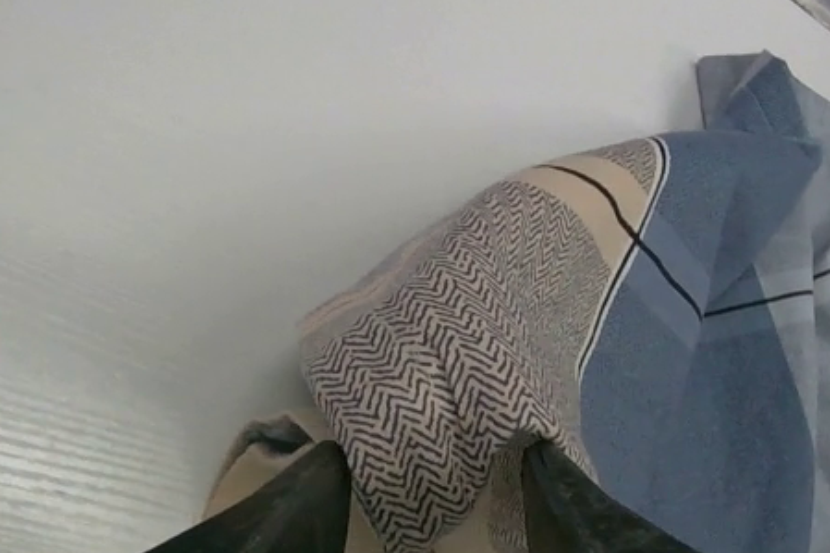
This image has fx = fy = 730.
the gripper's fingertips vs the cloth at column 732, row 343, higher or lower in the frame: lower
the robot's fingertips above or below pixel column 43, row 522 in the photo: above
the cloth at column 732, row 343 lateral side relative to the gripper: right
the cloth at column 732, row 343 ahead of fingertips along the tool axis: 6.1 inches
